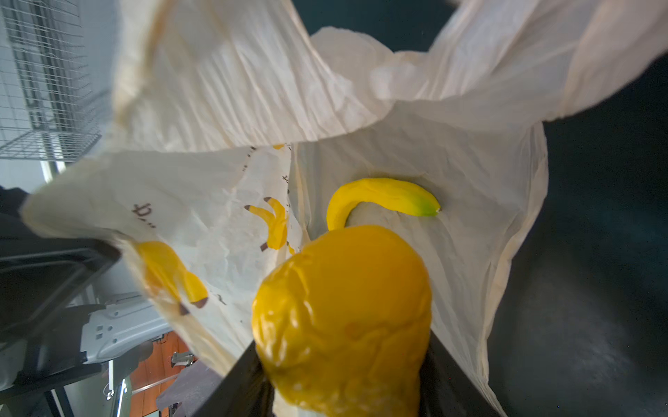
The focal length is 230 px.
(1) which one closer to camera, the spot at (483, 393) or the spot at (339, 390)? Answer in a sentence.
Solution: It looks like the spot at (339, 390) is nearer.
(2) How much farther from the camera is the spot at (591, 239) than the spot at (276, 319), in millimeters? Answer in a sentence.
Solution: Depth difference is 72 millimeters.
(3) Estimate the extra distance from the camera to the spot at (586, 386) compared with the spot at (376, 393). Use millimeters. Tell me briefly.
Solution: 82 millimeters, approximately.
(4) Check: the spot at (210, 371) nearer than 240 millimeters to camera? Write 1 for yes and 0 for no.
Solution: 0
